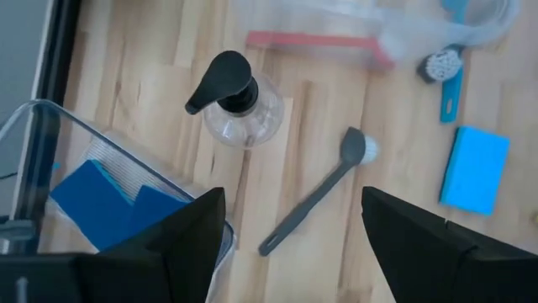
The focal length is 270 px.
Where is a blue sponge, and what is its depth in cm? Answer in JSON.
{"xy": [479, 156], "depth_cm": 34.7}
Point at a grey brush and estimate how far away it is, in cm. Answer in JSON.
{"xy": [359, 146], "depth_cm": 32.9}
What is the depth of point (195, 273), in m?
0.076
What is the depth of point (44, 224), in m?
0.337
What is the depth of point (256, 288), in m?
0.347
